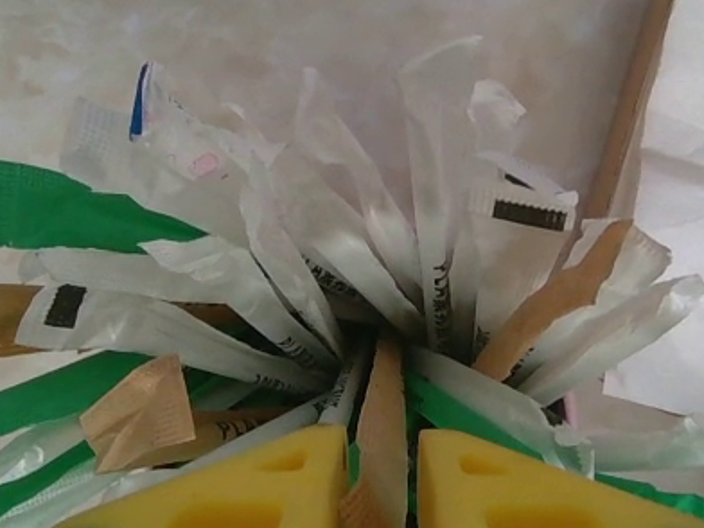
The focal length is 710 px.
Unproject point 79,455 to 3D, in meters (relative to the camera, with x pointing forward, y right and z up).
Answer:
(0.134, -0.050, -0.035)

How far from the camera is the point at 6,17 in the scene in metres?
0.347

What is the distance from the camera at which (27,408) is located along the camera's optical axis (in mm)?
121

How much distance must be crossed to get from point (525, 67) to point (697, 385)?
0.156 m

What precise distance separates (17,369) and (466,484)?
32.0cm

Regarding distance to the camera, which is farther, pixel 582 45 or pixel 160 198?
pixel 582 45

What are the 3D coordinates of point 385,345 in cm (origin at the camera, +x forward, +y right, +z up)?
(12.7, 0.6, -1.4)

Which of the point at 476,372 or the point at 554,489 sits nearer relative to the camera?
the point at 554,489

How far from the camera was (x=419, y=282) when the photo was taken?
12.5 cm

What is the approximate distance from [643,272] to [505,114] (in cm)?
3.1

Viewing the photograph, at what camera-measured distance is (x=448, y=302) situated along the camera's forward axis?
0.119 meters

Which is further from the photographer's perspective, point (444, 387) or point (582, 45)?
point (582, 45)

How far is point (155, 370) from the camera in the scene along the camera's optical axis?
0.119 metres

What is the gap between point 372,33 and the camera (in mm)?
327

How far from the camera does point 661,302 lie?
0.107m

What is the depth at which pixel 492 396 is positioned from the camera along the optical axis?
0.110 m

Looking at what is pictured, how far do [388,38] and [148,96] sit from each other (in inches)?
9.27

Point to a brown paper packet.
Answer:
(383, 440)
